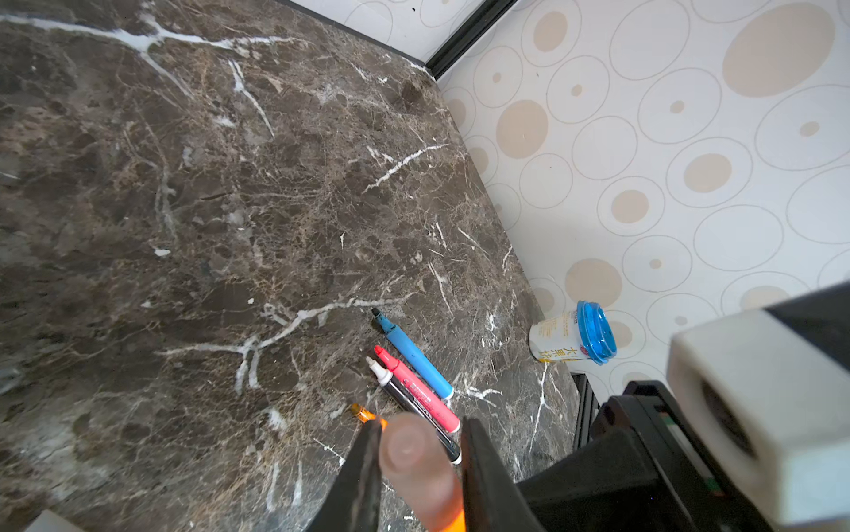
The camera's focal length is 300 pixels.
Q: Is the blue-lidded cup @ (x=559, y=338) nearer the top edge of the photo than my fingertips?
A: Yes.
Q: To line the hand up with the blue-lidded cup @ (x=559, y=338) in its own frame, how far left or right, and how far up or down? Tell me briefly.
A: Go 222 millimeters to the right and 225 millimeters down.
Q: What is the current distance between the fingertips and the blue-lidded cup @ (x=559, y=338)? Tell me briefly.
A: Distance from the fingertips to the blue-lidded cup @ (x=559, y=338): 446 millimeters.
